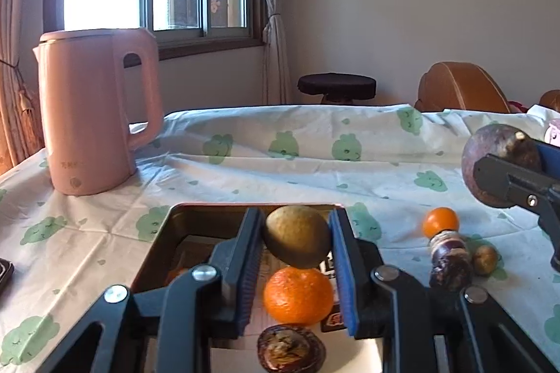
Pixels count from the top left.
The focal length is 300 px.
**Is the kettle at pixel (x=90, y=144) nearer the camera than the dark round fruit at pixel (x=292, y=354), or is it the reverse?**
The dark round fruit.

**how wide the kiwi at pixel (x=297, y=235) is? I need it in centimeters.**
2.6 centimetres.

**How far into the scene is the kiwi at pixel (x=297, y=235), counting from the camera? I need it in centimeters.**
10.3 centimetres.

